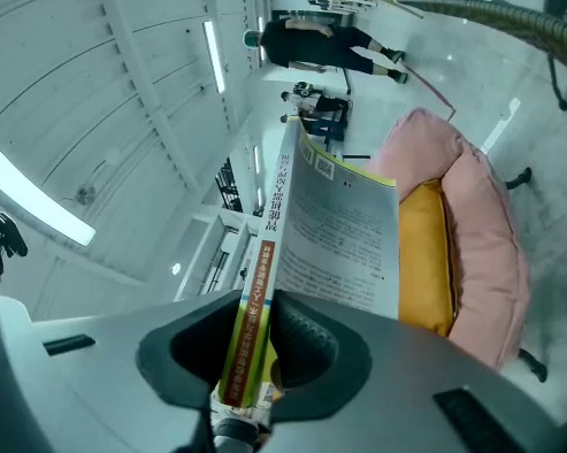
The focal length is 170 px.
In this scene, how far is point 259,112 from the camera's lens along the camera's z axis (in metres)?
4.348

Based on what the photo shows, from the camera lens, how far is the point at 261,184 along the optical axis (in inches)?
232.15

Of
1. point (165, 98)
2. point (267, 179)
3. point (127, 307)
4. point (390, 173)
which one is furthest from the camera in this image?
point (267, 179)

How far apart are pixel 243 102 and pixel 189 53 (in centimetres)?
245.5

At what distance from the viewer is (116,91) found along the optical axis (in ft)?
3.399

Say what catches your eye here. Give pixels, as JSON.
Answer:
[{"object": "book", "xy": [336, 223]}]

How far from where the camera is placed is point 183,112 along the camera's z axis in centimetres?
219.7

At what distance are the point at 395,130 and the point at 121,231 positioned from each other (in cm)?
284.4

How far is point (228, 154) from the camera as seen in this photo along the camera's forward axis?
143.33 inches

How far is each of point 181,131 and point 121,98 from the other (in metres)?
1.212

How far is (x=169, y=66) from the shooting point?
4.995 feet

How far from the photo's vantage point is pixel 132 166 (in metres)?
1.672

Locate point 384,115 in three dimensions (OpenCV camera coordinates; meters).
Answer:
(2.451, -2.495, 3.349)

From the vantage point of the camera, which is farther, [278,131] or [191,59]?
[278,131]

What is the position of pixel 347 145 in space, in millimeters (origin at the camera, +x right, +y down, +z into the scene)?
(1731, -2071, 4171)

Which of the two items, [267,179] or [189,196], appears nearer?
[189,196]

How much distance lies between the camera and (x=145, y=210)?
213.1 cm

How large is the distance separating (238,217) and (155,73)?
2.372 metres
